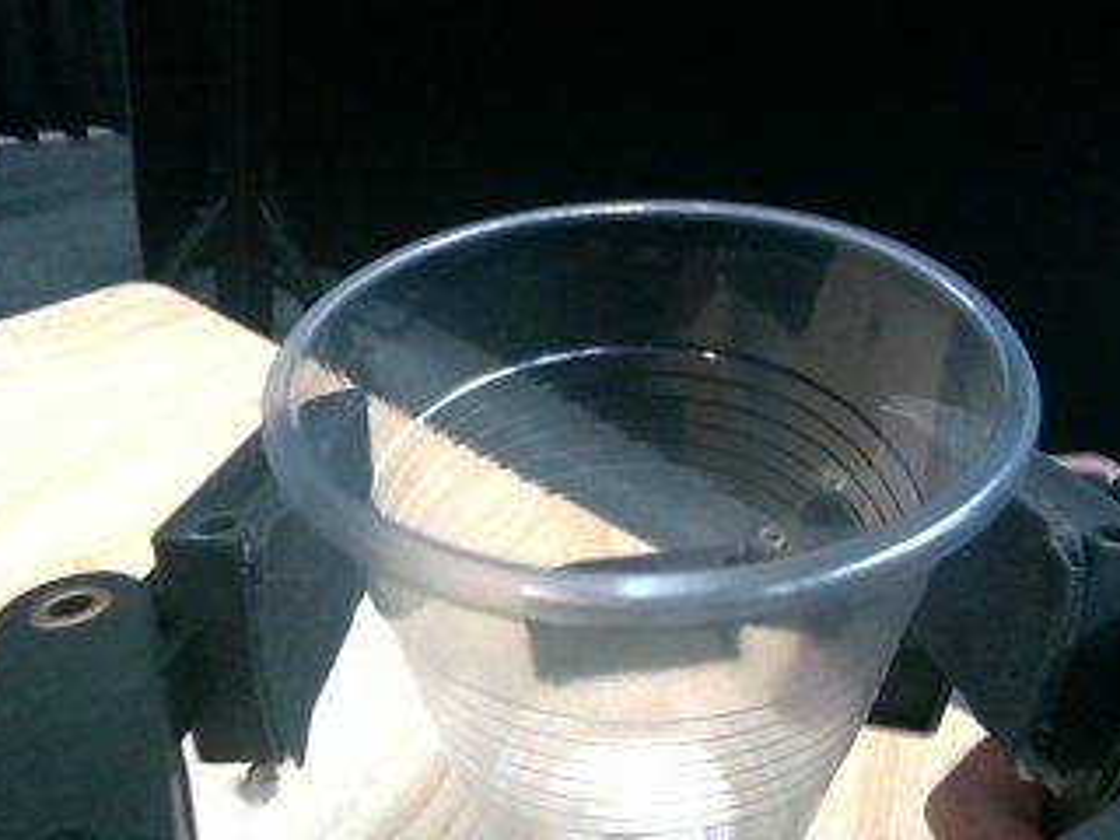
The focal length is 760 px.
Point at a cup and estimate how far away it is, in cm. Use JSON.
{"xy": [652, 418], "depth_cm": 13.7}
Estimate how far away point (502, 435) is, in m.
0.129
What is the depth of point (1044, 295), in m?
0.824
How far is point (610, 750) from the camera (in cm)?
7.3
